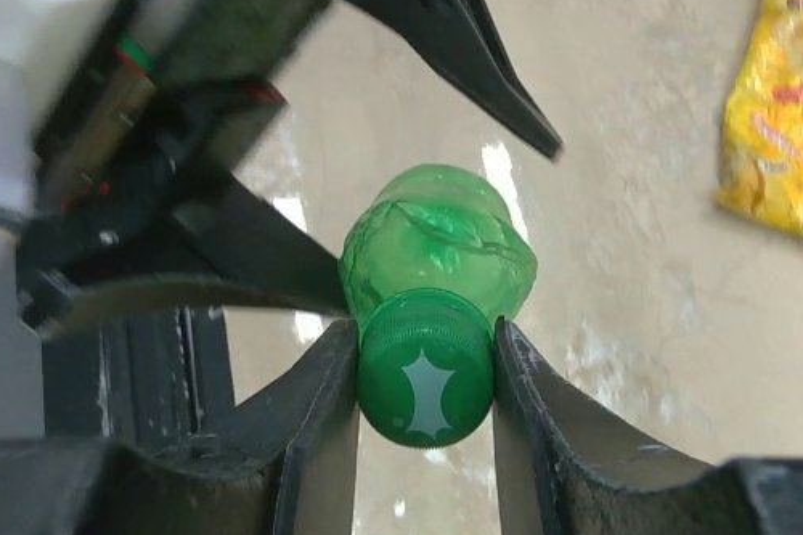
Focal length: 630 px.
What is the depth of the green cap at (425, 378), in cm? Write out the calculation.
Actual size ~ 3.4 cm
Edge pixels: (425, 289), (425, 447)
Size in pixels = 447 - 289 = 158 px
Distance from the camera = focal length * actual size / size in pixels = 630 * 3.4 / 158 = 13.6 cm
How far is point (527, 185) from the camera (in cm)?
50.3
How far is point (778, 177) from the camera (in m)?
0.463
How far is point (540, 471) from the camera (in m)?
0.080
